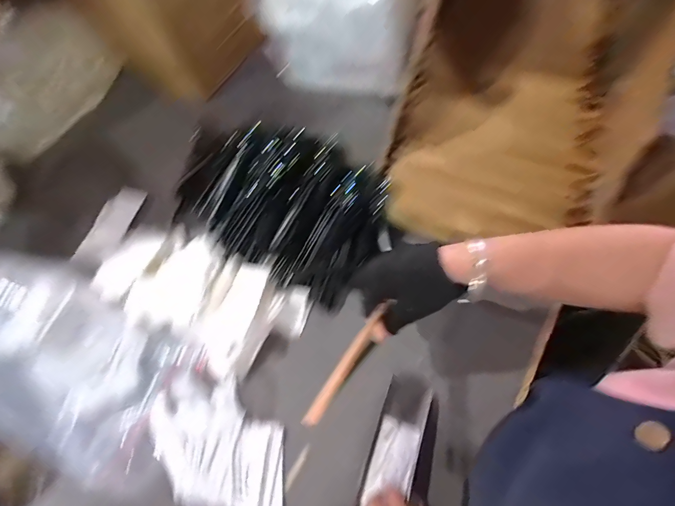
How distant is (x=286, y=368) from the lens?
0.46 metres

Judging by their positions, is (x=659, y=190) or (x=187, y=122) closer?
(x=659, y=190)

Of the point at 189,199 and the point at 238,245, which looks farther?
the point at 189,199

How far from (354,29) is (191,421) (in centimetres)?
58.6

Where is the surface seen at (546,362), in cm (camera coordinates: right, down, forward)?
(28.6, 15.0, 46.8)

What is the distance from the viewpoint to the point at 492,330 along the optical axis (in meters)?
0.50

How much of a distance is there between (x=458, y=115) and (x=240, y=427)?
51.3 cm

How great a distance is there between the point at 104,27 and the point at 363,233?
0.58m

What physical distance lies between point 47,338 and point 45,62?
49.4 cm

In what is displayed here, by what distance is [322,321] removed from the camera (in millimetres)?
470

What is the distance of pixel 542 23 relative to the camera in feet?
1.91

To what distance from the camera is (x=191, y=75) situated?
2.148 feet

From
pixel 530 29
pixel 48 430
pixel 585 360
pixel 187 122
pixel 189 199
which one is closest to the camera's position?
pixel 48 430

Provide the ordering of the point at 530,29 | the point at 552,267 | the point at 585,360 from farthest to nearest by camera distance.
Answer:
1. the point at 530,29
2. the point at 585,360
3. the point at 552,267

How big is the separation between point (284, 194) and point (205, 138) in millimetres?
194

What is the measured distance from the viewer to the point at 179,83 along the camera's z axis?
662mm

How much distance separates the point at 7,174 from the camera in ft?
1.94

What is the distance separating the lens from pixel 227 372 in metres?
0.46

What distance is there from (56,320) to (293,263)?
1.029 ft

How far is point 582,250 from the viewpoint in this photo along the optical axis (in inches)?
12.60

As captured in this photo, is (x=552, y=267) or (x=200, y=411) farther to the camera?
(x=200, y=411)

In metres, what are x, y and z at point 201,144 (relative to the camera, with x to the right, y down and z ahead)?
(-0.227, -0.182, 0.571)

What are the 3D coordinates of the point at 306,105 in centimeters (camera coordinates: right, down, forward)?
(-5.8, -27.2, 63.2)
